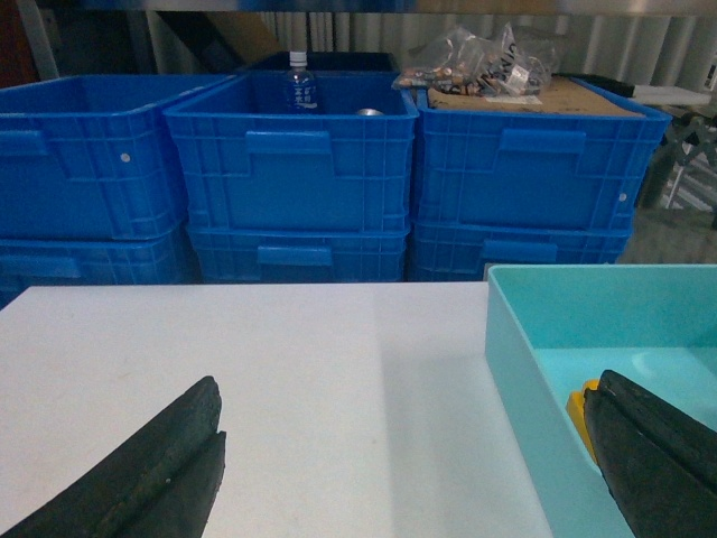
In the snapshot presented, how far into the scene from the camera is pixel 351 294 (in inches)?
23.13

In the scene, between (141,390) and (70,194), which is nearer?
(141,390)

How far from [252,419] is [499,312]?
0.241 metres

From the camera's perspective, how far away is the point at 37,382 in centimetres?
44.8

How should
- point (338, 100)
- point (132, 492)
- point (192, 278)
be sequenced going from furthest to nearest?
point (338, 100), point (192, 278), point (132, 492)

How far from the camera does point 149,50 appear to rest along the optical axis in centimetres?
111.5

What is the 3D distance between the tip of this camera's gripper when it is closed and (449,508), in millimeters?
279

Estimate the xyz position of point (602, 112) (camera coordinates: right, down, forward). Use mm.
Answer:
(335, -242, 649)

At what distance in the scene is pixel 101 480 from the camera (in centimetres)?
6.9

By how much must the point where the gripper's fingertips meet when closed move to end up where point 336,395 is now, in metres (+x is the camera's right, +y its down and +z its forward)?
(-0.040, 0.087, 0.332)

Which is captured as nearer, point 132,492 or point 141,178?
point 132,492

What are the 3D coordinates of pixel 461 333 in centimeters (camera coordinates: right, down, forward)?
(10.3, 6.0, 51.4)

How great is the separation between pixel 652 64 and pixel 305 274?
6.711 ft

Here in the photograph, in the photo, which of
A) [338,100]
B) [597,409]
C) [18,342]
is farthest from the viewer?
[338,100]

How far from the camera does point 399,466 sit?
0.363 metres

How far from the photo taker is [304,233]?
62.7 cm

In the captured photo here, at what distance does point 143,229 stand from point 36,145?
14.5 cm

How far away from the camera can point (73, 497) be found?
6.6 centimetres

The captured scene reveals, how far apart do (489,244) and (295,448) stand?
0.409 m

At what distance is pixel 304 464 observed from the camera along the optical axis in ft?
1.196

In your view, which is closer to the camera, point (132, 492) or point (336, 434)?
point (132, 492)

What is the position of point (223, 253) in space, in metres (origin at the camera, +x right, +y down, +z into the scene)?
(-0.209, -0.038, 0.649)

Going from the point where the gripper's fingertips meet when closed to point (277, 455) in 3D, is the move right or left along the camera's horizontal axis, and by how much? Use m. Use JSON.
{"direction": "left", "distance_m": 0.084}

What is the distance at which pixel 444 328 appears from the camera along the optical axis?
0.523 m

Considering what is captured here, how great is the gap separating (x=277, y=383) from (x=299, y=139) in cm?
29.1

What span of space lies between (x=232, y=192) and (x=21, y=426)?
344 millimetres

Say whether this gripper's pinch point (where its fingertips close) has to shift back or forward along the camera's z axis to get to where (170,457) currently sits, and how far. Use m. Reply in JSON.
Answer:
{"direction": "back", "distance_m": 0.022}
